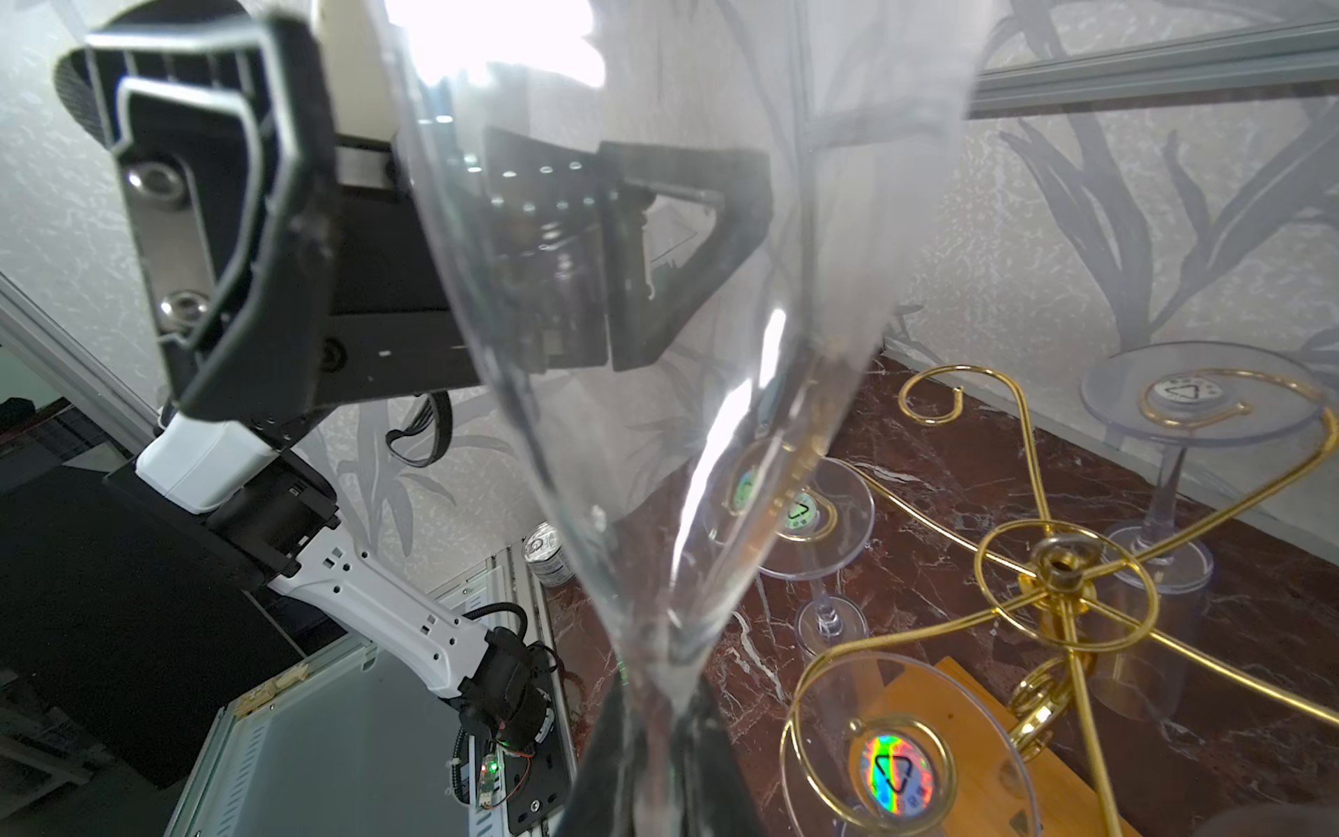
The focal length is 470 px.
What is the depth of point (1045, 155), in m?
0.52
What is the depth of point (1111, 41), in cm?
42.6
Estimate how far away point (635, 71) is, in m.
0.09
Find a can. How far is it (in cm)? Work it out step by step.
Location: (551, 570)
Edges: (536, 530), (555, 586)
Size in pixels = sqrt((555 - 536)^2 + (586 - 530)^2) = 59 px
Actual size: about 8.7 cm
Depth = focal length * actual size / size in pixels = 470 * 8.7 / 59 = 69.3 cm
